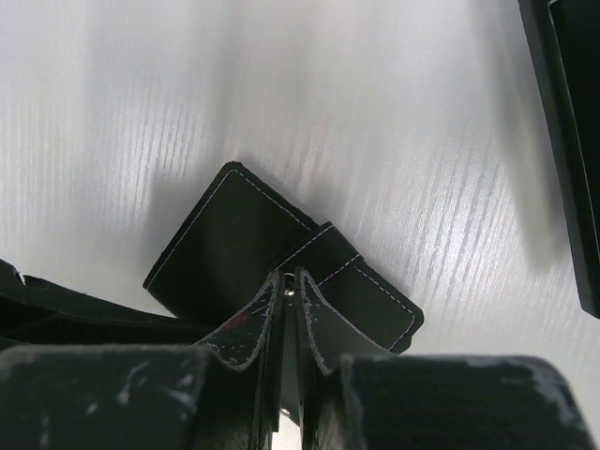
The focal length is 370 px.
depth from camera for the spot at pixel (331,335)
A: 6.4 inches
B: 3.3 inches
B
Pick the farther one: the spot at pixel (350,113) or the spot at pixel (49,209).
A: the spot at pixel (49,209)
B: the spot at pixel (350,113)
A
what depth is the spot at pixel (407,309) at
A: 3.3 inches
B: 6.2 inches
B
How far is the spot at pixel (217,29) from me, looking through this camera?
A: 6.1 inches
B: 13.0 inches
A
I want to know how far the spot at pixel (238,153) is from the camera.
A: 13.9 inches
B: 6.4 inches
B
